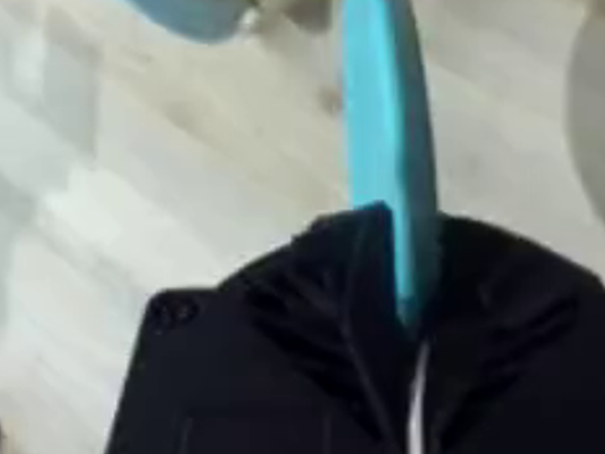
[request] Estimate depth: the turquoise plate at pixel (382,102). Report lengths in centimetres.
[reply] It's roughly 18cm from the lens.
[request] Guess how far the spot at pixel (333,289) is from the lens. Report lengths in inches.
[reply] 6in.
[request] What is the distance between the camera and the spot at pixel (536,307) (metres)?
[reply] Somewhere near 0.15m.
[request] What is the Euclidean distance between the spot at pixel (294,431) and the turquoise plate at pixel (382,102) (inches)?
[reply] Roughly 3in in a straight line.
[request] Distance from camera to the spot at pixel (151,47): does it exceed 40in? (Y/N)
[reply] N
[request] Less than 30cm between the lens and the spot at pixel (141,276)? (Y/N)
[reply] N
